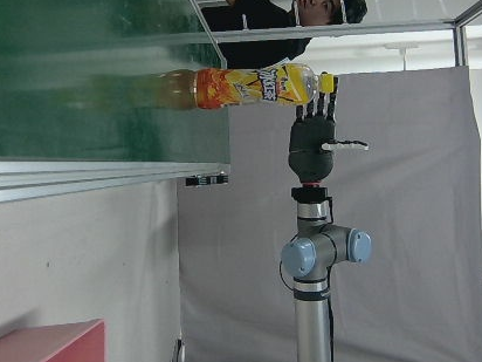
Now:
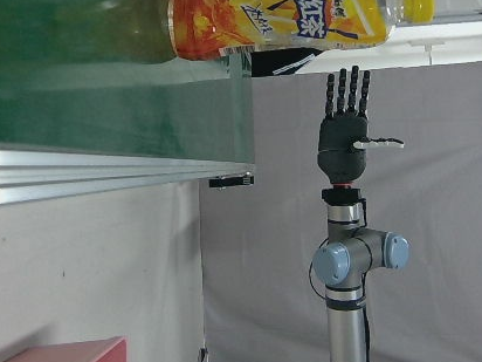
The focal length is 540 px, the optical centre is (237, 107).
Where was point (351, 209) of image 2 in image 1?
[319, 206]
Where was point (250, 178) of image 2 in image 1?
[225, 177]
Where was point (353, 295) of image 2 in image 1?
[319, 287]
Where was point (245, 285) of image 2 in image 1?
[220, 279]
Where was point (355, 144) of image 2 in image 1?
[323, 146]
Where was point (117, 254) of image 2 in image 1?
[97, 248]
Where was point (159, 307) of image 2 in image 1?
[137, 298]
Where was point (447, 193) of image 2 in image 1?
[411, 192]
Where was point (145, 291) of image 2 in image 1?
[123, 282]
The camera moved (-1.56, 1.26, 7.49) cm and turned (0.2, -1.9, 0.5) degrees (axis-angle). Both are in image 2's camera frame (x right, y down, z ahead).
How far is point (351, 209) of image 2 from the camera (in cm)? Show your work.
In image 1: (319, 206)
Lens distortion: small
With the camera's turn undone = (319, 206) rotated by (-0.2, 1.9, -0.5) degrees = (338, 208)
Shift in x = 338 - 351 = -13 px
Pixels from centre = 338 - 237 = 101 px
Depth = (focal length * move right - pixels from centre * move ahead) / shift = (540 * (-1.56) - 101 * 7.49) / (-13) = (-842.4 - 756.49) / (-13) = -1598.89 / (-13) = 123.0 cm
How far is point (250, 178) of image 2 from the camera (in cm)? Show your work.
In image 1: (225, 177)
Lens distortion: small
With the camera's turn undone = (225, 177) rotated by (-0.2, 1.9, -0.5) degrees = (244, 179)
Shift in x = 244 - 250 = -6 px, too small to triangulate
Depth: about 136.8 cm
